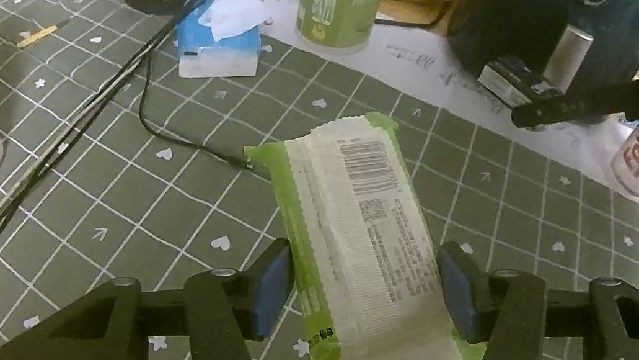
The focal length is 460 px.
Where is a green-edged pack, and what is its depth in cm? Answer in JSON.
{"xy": [364, 228], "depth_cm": 14.2}
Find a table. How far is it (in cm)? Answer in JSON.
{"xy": [80, 179], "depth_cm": 35.7}
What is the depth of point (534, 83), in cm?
38.2
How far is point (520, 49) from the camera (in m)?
0.51
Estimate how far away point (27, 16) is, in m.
0.48
